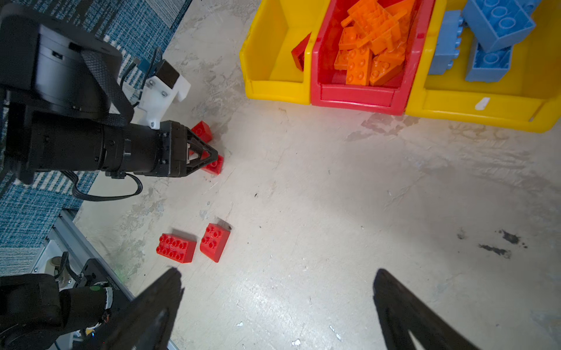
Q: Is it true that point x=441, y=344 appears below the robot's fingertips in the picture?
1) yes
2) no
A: 1
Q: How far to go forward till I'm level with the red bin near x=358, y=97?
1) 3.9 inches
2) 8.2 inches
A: 2
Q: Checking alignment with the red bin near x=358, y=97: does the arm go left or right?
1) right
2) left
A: 1
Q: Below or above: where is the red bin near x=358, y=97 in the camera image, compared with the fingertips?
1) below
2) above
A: 2
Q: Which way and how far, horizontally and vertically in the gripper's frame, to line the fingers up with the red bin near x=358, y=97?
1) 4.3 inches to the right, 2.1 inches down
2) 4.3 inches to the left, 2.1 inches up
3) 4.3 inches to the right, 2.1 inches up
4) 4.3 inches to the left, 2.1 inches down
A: 3
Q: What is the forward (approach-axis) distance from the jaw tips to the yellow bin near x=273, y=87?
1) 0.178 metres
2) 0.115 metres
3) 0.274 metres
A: 3
